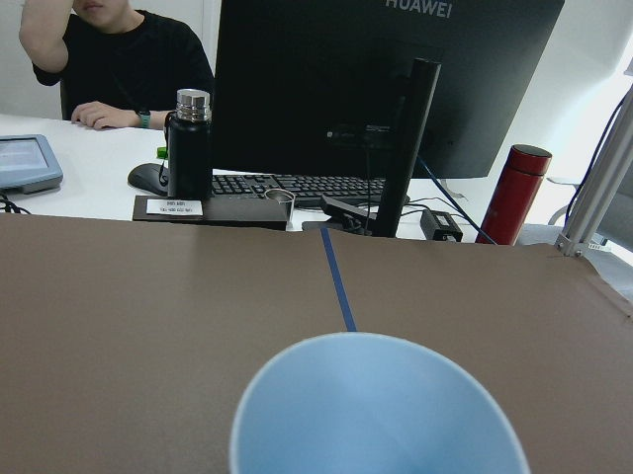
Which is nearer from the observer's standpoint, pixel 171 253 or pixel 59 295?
pixel 59 295

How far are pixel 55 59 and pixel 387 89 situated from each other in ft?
3.021

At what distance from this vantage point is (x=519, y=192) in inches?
28.24

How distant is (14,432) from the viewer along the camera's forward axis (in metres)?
0.301

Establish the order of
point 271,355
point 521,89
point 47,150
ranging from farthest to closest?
point 47,150 > point 521,89 > point 271,355

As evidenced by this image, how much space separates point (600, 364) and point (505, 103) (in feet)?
1.515

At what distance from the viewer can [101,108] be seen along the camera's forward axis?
1.121 meters

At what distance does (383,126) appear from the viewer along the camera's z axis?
0.705 metres

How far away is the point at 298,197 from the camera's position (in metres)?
0.899

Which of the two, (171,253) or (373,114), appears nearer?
(171,253)

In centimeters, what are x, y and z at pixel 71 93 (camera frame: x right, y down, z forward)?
(-65.7, -38.2, 122.1)

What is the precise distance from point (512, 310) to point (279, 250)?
284 mm

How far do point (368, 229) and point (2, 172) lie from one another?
0.638 meters

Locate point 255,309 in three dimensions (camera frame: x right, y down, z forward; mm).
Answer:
(-61, 74, 455)

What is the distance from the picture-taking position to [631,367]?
1.552 feet

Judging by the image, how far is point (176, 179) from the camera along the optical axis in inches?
28.06

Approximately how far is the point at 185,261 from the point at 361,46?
0.373 m

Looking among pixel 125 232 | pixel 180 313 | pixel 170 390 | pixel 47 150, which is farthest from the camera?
pixel 47 150

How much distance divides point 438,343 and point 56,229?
17.26 inches

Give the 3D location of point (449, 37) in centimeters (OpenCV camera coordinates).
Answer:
(19.0, -28.5, 65.4)

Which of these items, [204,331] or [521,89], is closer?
[204,331]

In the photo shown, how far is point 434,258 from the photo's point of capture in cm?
60.8

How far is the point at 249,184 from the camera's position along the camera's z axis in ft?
2.987
